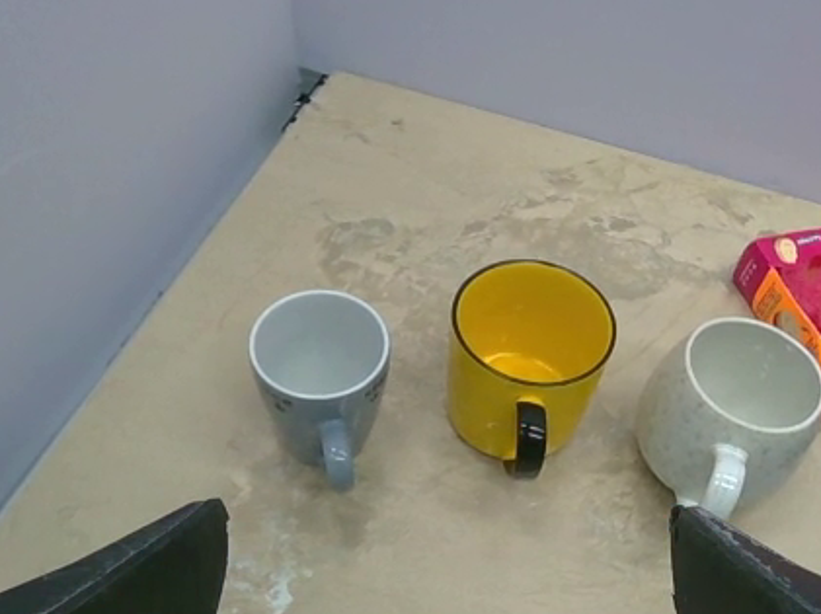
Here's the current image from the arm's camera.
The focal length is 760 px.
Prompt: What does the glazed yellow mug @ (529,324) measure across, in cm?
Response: Roughly 8.6 centimetres.

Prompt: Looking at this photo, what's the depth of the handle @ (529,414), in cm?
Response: About 37.9 centimetres.

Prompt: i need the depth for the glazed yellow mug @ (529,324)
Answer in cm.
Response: 46.4 centimetres.

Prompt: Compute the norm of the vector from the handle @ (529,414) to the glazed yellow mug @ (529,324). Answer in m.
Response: The distance is about 0.101 metres.

